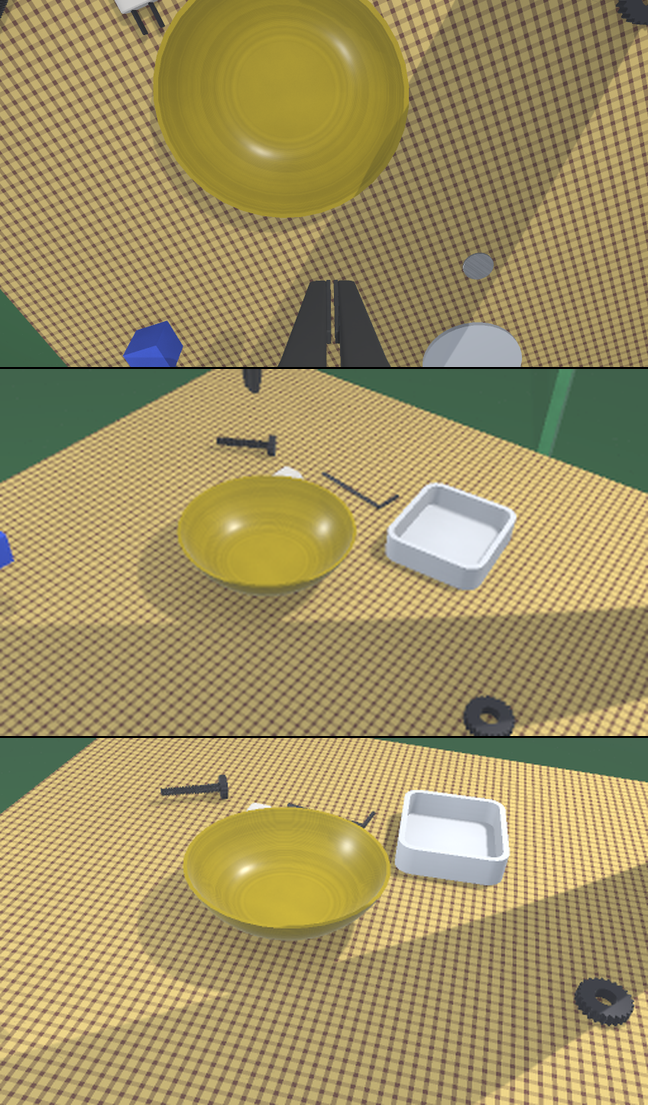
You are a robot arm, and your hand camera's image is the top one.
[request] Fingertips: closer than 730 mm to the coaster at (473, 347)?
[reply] yes
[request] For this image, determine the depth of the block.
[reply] Looking through the camera, the block is about 381 mm away.
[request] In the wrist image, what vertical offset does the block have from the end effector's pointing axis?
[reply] Measured in the wrist cam image, the block's vertical distance from the end effector's aim line is 180 mm down.
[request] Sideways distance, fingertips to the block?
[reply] Taken left-right from the claw, the block is located 144 mm to the left.
